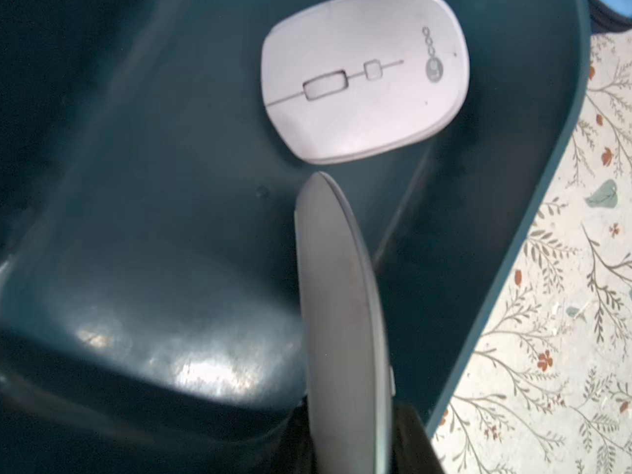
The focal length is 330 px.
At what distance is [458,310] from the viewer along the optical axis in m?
0.118

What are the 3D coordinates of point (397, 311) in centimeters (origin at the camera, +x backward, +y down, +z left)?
(-14.5, 3.1, -3.7)

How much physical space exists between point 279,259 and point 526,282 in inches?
6.19

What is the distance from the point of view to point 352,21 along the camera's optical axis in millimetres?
124

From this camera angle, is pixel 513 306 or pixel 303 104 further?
pixel 513 306

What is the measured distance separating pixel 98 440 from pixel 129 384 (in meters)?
0.020

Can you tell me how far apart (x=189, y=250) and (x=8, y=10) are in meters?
0.083

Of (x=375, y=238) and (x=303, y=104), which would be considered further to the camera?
(x=375, y=238)

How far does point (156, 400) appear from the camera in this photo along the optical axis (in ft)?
0.480

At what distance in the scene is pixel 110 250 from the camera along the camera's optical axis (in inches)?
5.40

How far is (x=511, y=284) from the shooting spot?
0.195 m

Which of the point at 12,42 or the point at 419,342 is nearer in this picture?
the point at 12,42

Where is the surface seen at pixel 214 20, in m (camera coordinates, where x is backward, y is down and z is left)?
(-0.138, -0.082, 0.040)

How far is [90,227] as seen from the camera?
0.135m

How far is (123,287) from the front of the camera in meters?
0.139

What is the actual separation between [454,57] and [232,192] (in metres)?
0.108

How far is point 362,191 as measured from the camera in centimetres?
16.0

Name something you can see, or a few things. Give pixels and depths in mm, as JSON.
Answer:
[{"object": "storage box", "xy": [132, 195], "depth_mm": 137}]
